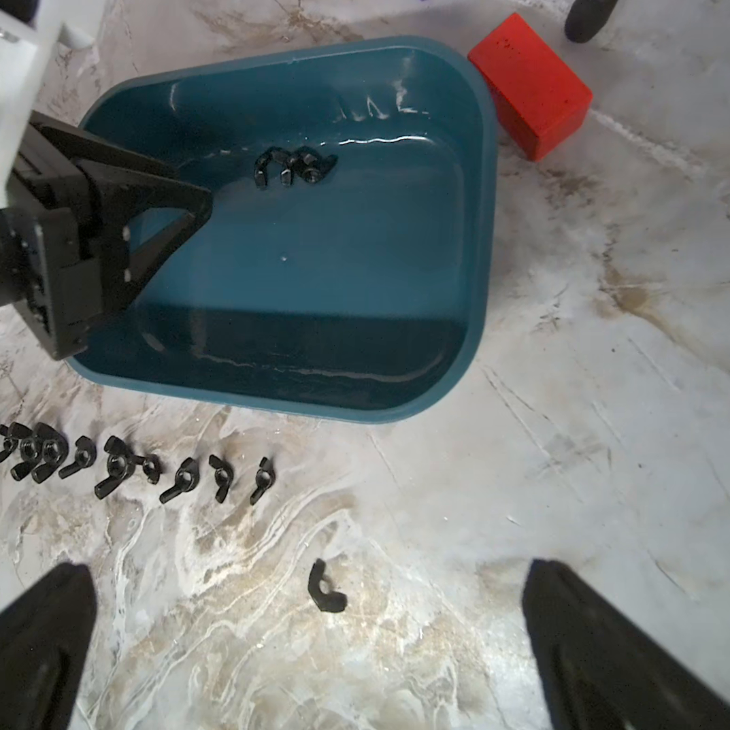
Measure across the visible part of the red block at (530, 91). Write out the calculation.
Actual span ≈ 6.1 cm
Opposite edges: (484, 39), (569, 135)
Apparent span = √((569 - 484)² + (135 - 39)²) = 128 px
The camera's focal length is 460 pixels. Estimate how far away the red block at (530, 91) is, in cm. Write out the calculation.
Distance from the camera = focal length × actual span / apparent span = 460 × 6.1 / 128 = 21.9 cm
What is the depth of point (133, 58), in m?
0.354
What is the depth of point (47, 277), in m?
0.167
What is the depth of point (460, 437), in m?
0.244
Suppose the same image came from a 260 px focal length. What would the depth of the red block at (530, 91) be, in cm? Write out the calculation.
Distance from the camera = focal length × actual span / apparent span = 260 × 6.1 / 128 = 12.4 cm
